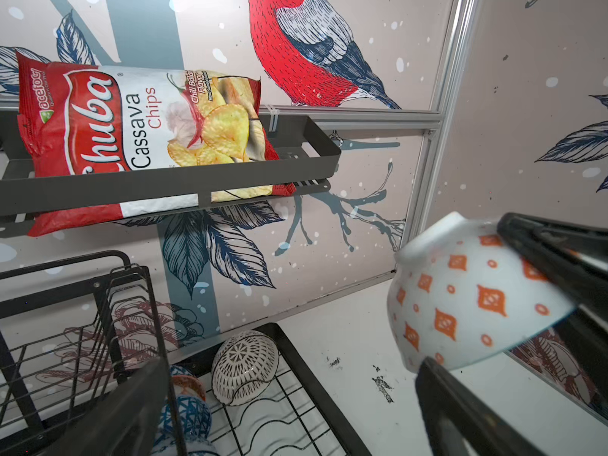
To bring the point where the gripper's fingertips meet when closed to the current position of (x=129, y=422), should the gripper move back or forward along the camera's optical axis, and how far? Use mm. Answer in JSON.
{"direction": "back", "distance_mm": 22}

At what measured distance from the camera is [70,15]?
29.8 cm

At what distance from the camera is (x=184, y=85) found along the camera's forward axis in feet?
0.966

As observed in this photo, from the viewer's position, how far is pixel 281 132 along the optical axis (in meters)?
0.433

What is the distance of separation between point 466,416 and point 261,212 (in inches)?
19.28

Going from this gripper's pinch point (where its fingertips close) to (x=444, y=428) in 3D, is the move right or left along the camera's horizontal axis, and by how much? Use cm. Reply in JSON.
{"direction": "right", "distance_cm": 5.0}

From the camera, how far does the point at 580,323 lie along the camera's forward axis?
11.0 centimetres

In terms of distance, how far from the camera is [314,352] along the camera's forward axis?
0.526 meters

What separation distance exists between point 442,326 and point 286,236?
18.68 inches

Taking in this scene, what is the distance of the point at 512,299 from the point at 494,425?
0.222 ft

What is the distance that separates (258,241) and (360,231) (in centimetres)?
29.0

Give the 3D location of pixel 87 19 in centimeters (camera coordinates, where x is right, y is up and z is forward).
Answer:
(-27.7, 25.0, 30.7)

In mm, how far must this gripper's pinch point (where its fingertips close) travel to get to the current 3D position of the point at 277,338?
426

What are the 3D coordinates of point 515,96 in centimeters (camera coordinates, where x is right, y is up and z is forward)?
(41.6, 24.3, 52.5)

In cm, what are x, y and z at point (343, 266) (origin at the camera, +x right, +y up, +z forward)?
(10.7, -9.8, 71.7)

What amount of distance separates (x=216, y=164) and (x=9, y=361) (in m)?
0.304

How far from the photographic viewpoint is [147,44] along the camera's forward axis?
0.346 metres

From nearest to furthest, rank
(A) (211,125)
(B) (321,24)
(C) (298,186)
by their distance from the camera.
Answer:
1. (A) (211,125)
2. (C) (298,186)
3. (B) (321,24)

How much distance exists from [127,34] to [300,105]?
28.4 cm

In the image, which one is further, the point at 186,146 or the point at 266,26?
the point at 266,26

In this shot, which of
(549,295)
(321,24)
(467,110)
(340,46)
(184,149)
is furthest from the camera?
(467,110)

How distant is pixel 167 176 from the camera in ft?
0.861

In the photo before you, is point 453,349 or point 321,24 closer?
point 453,349

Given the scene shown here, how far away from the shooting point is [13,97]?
28.3 centimetres

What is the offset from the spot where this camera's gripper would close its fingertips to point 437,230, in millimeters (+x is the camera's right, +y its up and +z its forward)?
(85, 47, 61)

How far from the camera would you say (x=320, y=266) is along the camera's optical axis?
2.214ft

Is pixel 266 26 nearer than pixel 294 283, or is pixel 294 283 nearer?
pixel 266 26
